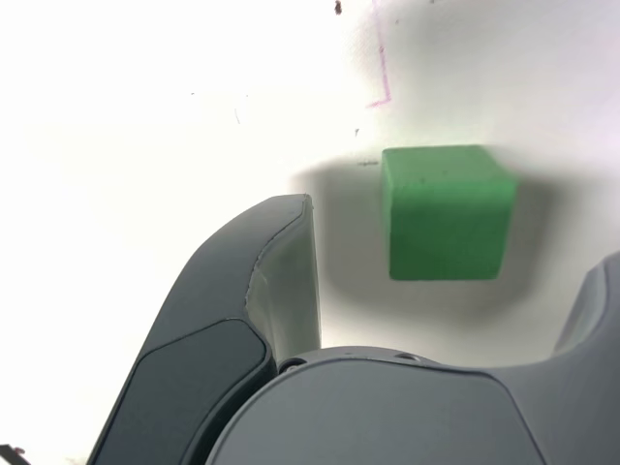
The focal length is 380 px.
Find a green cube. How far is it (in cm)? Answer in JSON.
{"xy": [446, 210], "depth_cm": 12.6}
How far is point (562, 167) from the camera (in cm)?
15.5
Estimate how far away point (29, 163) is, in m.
0.181
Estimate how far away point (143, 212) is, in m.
0.187
